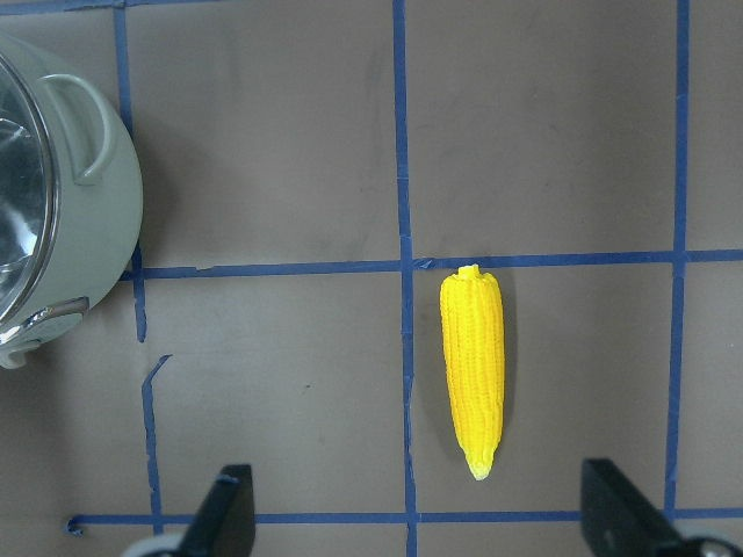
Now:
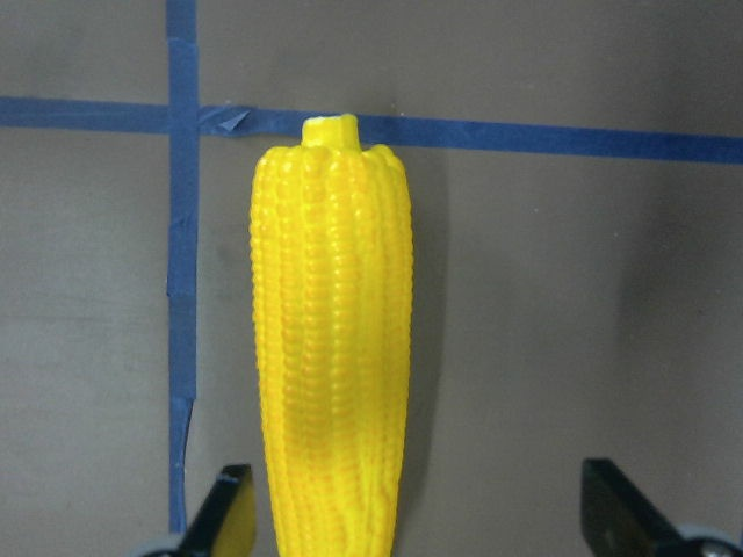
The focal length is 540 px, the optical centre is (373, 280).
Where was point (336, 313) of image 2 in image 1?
[477, 337]
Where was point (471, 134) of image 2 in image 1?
[522, 260]
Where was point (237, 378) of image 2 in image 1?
[430, 366]
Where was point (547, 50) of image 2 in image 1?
[550, 224]
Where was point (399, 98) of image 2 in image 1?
[491, 249]
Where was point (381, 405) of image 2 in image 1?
[495, 370]
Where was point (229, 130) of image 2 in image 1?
[425, 268]
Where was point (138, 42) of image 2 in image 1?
[388, 237]
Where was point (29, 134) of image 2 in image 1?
[348, 275]
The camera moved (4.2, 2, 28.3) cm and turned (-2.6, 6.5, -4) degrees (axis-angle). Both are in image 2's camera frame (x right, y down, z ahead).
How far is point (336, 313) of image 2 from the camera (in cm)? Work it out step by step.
Same point in image 1: (477, 337)
Lens distortion: small
Corrected for the turn = (477, 337) rotated by (2.6, -6.5, 4) degrees = (411, 317)
Disparity in x = 411 - 336 = 75 px
Pixels from centre = 411 - 373 = 38 px
Depth = (focal length · move right - pixels from centre · move ahead) / disparity = (540 · 4.2 - 38 · 28.3) / 75 = (2268 - 1075.4) / 75 = 1192.6 / 75 = 15.9 cm
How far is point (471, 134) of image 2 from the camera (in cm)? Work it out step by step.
Same point in image 1: (522, 260)
Lens distortion: small
Corrected for the turn = (522, 260) rotated by (2.6, -6.5, 4) degrees = (460, 244)
Disparity in y = 244 - 134 = 110 px
Pixels from centre = 244 - 280 = -36 px
Depth = (focal length · move down - pixels from centre · move ahead) / disparity = (540 · 2 - (-36) · 28.3) / 110 = (1080 - (-1018.8)) / 110 = 2098.8 / 110 = 19.1 cm
